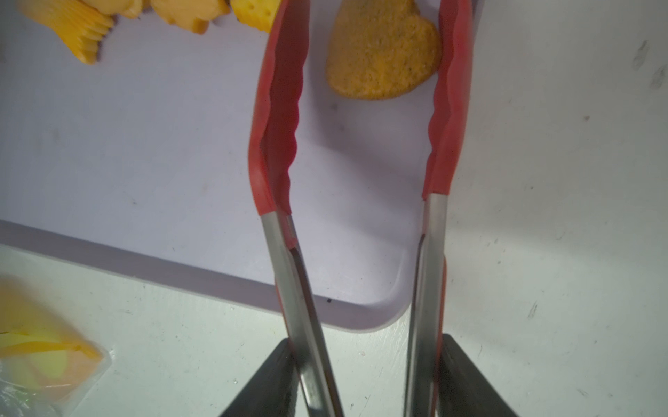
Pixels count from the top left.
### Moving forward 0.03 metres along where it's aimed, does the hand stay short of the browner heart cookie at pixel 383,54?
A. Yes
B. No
A

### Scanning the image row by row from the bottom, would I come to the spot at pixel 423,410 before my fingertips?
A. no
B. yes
B

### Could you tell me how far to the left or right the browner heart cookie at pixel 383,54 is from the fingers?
1.2 centimetres right.

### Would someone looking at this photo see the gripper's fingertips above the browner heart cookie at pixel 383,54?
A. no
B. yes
A

